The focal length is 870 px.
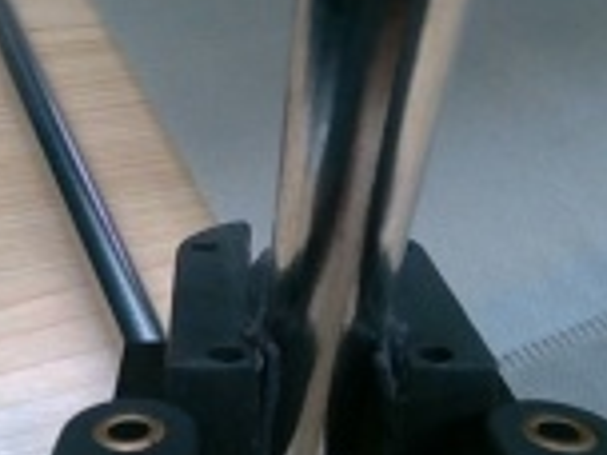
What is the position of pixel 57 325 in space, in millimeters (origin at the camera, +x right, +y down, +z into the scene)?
(-52, 21, 177)

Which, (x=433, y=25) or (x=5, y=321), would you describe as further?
(x=5, y=321)

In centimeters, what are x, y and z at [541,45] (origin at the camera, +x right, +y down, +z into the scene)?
(6.2, -4.8, 24.0)

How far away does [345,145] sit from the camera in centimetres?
6.7

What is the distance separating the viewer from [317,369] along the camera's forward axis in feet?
0.270

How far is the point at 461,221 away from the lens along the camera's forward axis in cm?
19.6

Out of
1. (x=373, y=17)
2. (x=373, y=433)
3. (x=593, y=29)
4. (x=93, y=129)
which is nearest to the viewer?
(x=373, y=17)

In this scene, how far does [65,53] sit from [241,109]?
0.053m

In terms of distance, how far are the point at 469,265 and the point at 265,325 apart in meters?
0.111

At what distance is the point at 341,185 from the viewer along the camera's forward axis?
0.227 ft

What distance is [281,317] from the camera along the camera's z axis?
0.081 m

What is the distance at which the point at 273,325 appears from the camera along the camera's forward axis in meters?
0.082

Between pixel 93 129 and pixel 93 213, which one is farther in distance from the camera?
pixel 93 129

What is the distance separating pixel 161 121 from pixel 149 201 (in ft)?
0.087

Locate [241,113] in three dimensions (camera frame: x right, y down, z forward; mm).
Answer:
(-16, -29, 221)

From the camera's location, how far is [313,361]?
0.082 meters

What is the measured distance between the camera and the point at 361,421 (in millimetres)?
85

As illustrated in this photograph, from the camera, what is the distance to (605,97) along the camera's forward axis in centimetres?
22.7

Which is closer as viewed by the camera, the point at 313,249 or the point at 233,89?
the point at 313,249

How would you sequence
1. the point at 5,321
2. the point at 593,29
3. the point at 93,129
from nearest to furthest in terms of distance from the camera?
the point at 5,321
the point at 93,129
the point at 593,29

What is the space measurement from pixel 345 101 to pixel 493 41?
7.37 inches

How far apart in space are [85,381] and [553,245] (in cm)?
10.3

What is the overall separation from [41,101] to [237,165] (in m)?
0.052
